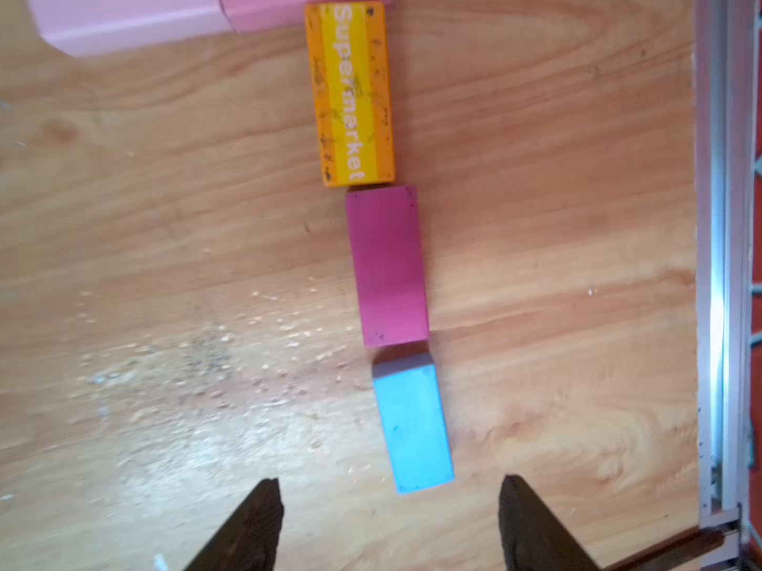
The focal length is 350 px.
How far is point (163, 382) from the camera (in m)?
0.160
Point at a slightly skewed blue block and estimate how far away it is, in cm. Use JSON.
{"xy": [414, 428], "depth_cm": 16.1}
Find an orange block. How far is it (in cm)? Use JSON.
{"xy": [351, 94], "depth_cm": 13.2}
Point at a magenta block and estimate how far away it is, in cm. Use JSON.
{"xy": [388, 266], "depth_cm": 14.5}
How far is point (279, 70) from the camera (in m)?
0.142
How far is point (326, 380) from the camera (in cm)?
16.9
